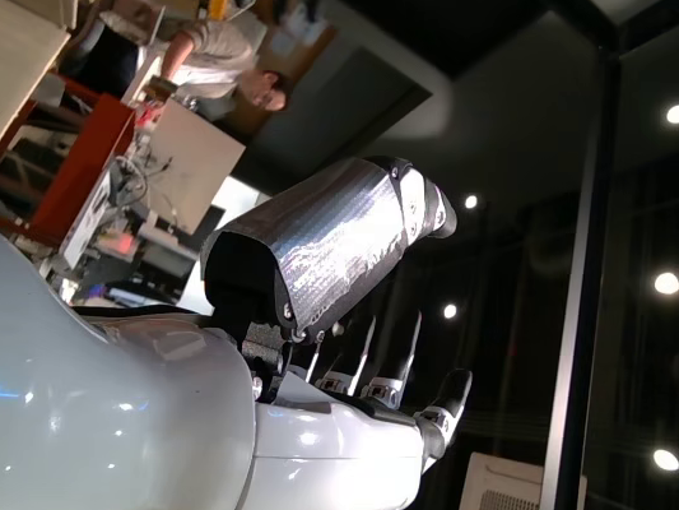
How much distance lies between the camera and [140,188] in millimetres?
1805

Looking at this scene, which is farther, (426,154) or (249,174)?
(249,174)

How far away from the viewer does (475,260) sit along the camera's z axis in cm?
476.3

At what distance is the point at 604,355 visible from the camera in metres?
3.34

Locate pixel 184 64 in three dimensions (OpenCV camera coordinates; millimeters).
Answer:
(-740, -910, 2398)

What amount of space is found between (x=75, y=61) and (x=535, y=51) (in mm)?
2836

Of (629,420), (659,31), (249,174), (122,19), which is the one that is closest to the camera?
(659,31)

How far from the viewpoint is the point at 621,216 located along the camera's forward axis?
3.64 m

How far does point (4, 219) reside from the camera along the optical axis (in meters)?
1.37

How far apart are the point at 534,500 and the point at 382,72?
10.938ft

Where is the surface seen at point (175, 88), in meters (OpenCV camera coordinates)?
(-0.662, -0.672, 2.031)

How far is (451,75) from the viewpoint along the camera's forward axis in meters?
3.82

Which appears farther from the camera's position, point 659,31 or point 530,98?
point 530,98

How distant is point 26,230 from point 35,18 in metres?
1.00

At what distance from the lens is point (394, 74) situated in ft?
13.55

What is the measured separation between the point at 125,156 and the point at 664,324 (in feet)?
10.55

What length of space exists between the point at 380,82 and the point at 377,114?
35.1 cm

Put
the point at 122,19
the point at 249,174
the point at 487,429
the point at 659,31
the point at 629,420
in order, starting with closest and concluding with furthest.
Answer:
the point at 659,31, the point at 122,19, the point at 629,420, the point at 487,429, the point at 249,174

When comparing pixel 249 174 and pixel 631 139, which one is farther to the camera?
pixel 249 174

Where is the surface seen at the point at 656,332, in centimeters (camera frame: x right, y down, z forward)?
(204.0, 49.6, 310.0)

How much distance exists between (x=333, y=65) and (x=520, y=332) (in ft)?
9.05

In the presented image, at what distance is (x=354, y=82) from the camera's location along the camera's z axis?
4352 mm

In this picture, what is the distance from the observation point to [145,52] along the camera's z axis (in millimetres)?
2355
